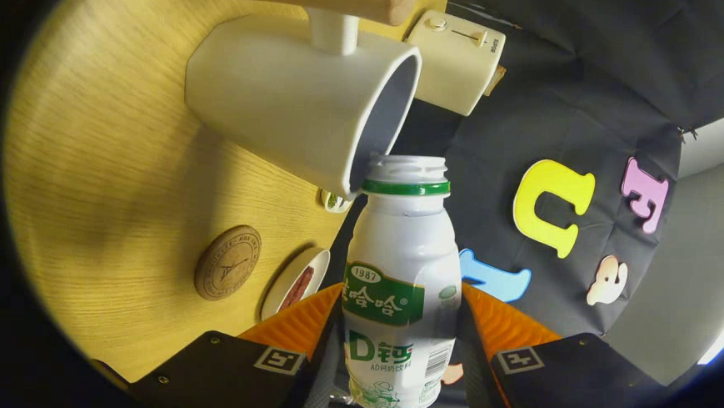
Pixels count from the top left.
The estimated depth of point x=212, y=215 from the camera is 224 millimeters.
In the comparison between point x=561, y=151 and point x=437, y=248, the closer to the camera is point x=437, y=248.
Looking through the camera, point x=173, y=245 is about 189 millimeters away.
The distance from the camera to point x=563, y=25 comes out to 515 millimeters.
The distance from the camera to point x=328, y=306 comes out to 125 millimeters.
From the lens, point x=253, y=188 is about 272 millimeters away.
Point x=173, y=245 lies at a distance from point x=437, y=248 of about 209 millimeters.
